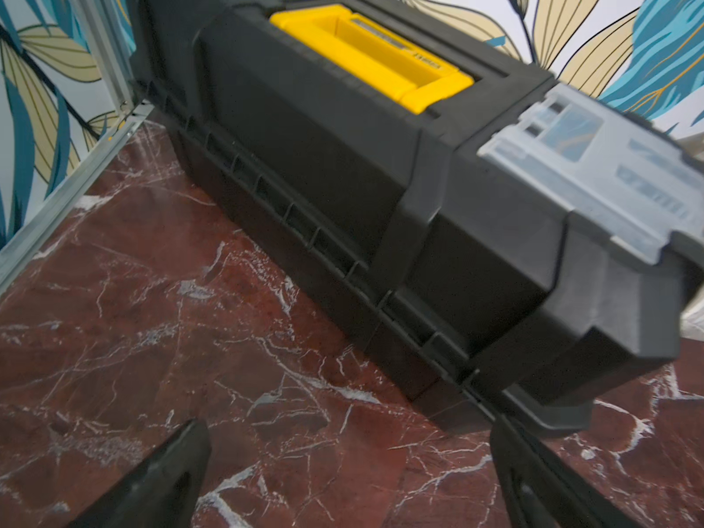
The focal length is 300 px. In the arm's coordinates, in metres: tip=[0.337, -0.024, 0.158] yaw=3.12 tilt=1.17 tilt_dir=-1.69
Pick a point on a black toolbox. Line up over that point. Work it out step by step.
Black toolbox: at (384, 182)
Where the gripper would land: (304, 479)
Gap right in the picture ≈ 0.013 m
Gap up in the picture ≈ 0.095 m
Picture right, in the arm's axes = (cos(yaw), sin(yaw)) = (cos(3.12), sin(3.12)) = (-1.000, 0.022)
Picture up, in the arm's axes = (-sin(yaw), cos(yaw)) = (-0.022, -1.000)
Move = gap right × picture right + gap up × picture up = 0.013 × (-1.000, 0.022) + 0.095 × (-0.022, -1.000) = (-0.015, -0.095) m
Target = tip + move = (0.337, -0.024) + (-0.015, -0.095) = (0.322, -0.119) m
Length of the move = √((-0.015)² + (-0.095)²) = 0.096 m
Already lined up (within 0.02 m)? 0.096 ≥ 0.02, so no
